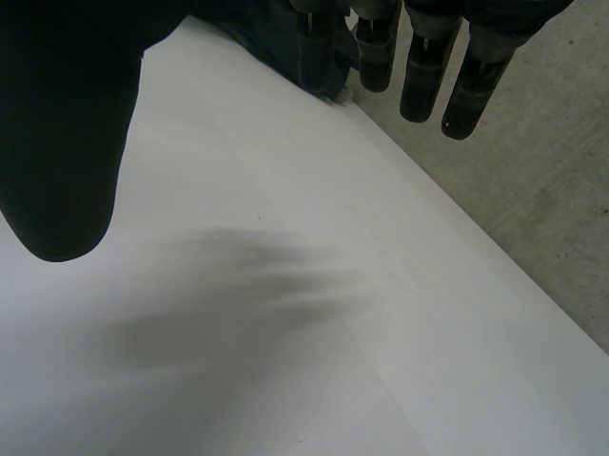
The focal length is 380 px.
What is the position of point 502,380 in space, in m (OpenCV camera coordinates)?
(0.168, 0.130, 0.309)

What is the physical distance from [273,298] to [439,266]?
25.5cm

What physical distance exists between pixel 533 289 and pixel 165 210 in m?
0.594

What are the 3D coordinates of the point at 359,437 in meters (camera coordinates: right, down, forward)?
(0.029, 0.106, 0.186)

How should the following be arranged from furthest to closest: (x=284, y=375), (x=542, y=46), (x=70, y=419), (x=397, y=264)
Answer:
(x=542, y=46)
(x=397, y=264)
(x=284, y=375)
(x=70, y=419)

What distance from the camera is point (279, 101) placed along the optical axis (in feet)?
1.730

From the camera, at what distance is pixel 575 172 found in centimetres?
61.0

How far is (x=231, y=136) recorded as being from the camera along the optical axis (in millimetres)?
358

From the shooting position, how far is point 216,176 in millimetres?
290

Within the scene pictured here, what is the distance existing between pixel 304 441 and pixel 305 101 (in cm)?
53.7

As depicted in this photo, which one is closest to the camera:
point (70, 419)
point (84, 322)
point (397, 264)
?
point (70, 419)

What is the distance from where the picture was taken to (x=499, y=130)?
69.2 centimetres

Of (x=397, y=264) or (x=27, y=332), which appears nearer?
(x=27, y=332)

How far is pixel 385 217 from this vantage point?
434 mm

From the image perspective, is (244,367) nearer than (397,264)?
Yes

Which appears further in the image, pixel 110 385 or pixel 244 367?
pixel 244 367

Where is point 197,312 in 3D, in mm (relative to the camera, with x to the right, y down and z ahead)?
(-52, 44, 187)

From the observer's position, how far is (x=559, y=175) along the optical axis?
0.624m

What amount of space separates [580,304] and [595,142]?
0.860 ft

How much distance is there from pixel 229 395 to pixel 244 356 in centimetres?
2.2

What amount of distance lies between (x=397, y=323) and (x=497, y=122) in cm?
57.4

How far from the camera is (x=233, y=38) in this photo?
2.110 ft

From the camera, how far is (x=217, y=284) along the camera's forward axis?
0.208 metres
